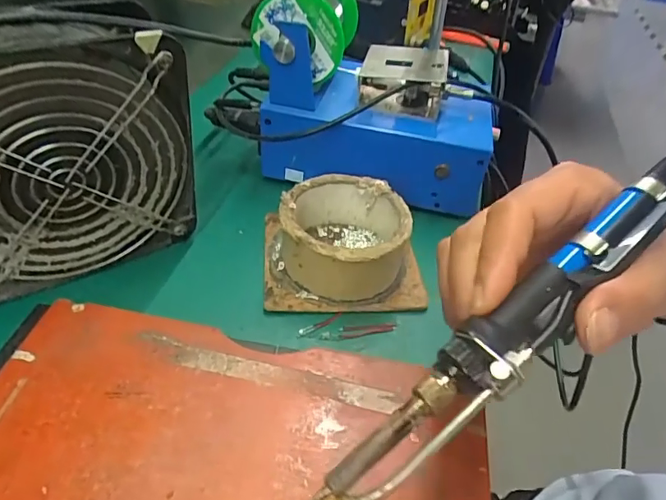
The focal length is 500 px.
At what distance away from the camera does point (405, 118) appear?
38.4cm

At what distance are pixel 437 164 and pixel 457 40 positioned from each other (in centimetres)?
39.7

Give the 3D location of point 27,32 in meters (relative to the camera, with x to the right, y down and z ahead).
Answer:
(-0.146, -0.104, 0.242)

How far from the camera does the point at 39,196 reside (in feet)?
0.909

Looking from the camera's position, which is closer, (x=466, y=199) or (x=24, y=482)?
(x=24, y=482)

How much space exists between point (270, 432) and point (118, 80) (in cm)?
19.3

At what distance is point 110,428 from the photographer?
22.2cm

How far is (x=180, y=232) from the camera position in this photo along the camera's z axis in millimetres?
353

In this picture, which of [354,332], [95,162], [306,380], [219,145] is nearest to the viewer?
[306,380]

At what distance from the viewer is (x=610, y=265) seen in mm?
184

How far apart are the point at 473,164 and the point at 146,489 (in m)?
0.294

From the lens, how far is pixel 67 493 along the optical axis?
20.1 cm

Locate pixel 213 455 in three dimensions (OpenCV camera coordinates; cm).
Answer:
(-5.1, 8.8, 21.7)

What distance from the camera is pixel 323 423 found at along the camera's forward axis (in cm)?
23.2

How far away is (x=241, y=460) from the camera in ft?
0.710

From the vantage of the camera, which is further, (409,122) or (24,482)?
(409,122)

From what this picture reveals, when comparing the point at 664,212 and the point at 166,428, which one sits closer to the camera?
the point at 664,212

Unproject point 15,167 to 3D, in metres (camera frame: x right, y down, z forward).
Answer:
(-0.161, -0.042, 0.257)

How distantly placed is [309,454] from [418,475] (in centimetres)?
4.8

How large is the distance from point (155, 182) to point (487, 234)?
0.700 feet

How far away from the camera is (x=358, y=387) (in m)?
0.246

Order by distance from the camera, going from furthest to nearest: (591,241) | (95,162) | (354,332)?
1. (354,332)
2. (95,162)
3. (591,241)

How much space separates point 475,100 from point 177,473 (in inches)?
13.03
